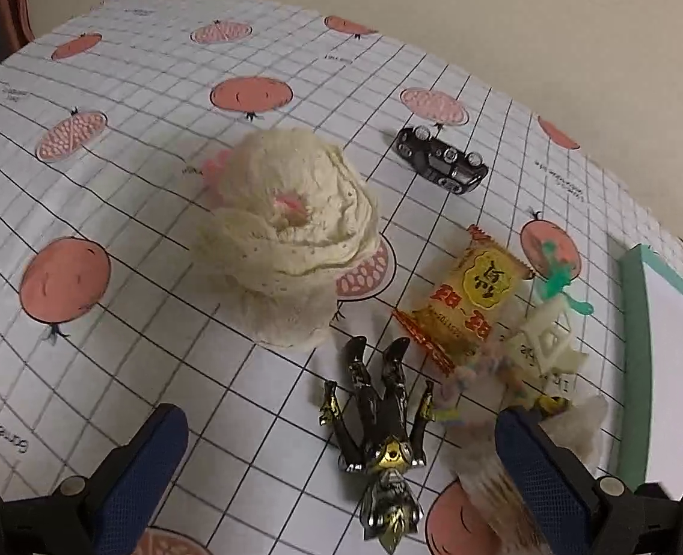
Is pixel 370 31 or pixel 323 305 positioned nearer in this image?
pixel 323 305

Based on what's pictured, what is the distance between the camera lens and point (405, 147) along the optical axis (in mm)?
266

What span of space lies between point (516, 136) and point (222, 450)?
15.38 inches

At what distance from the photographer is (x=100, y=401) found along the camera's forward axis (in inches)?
6.26

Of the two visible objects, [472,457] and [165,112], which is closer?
[472,457]

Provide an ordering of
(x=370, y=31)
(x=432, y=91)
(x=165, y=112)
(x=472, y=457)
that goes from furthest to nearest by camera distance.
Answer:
(x=370, y=31) → (x=432, y=91) → (x=165, y=112) → (x=472, y=457)

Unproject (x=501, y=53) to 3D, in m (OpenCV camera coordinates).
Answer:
(0.196, -0.282, 0.366)

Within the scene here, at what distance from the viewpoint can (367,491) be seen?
0.501 feet

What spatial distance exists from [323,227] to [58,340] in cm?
16.7

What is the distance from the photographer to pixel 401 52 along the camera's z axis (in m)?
0.381

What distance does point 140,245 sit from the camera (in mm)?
206

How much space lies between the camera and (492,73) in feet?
1.247

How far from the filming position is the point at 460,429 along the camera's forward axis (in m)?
0.192

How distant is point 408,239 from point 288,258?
118 millimetres

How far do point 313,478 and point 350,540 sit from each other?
0.129 feet

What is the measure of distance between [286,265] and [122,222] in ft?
0.454

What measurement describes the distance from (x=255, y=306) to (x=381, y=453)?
0.090 metres

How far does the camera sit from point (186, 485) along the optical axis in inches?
5.91

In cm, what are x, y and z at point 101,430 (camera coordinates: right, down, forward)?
(-12.6, 7.8, 15.2)

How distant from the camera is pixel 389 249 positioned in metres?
0.239

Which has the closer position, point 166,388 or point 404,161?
point 166,388

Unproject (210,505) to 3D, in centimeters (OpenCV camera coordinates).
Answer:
(-6.5, 11.1, 14.8)

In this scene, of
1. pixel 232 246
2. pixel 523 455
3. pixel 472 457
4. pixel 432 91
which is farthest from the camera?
pixel 432 91
